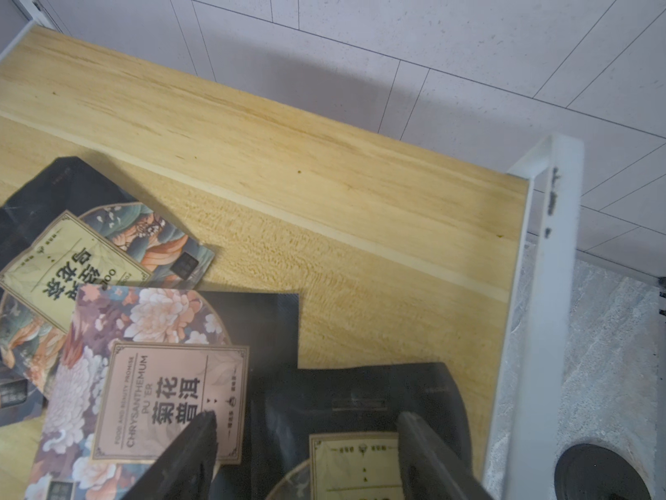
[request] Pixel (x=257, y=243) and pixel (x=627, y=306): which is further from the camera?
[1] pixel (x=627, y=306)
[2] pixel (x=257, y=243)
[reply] [1] pixel (x=627, y=306)
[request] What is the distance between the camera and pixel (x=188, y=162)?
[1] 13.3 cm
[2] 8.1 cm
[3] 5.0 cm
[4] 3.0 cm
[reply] [1] 13.3 cm
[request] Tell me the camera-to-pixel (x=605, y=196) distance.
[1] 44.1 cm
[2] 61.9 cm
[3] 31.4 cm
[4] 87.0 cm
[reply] [1] 44.1 cm
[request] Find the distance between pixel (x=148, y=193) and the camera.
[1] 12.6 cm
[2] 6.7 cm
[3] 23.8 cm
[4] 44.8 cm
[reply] [1] 12.6 cm
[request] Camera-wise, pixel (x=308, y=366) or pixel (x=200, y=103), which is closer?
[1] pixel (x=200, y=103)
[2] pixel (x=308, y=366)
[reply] [2] pixel (x=308, y=366)
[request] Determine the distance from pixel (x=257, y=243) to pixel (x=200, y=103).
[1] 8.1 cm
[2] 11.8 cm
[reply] [1] 8.1 cm
